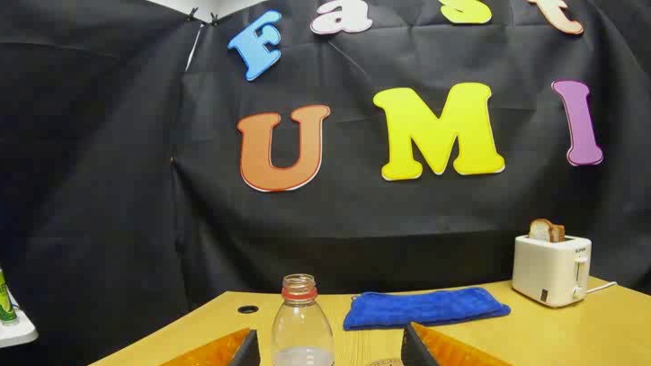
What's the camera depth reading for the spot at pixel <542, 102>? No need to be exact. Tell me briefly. Depth: 593 mm.
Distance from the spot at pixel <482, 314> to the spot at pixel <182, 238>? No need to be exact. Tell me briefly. Just about 866 mm.
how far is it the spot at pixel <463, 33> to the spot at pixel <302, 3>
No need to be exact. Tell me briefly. Looks like 654 mm.
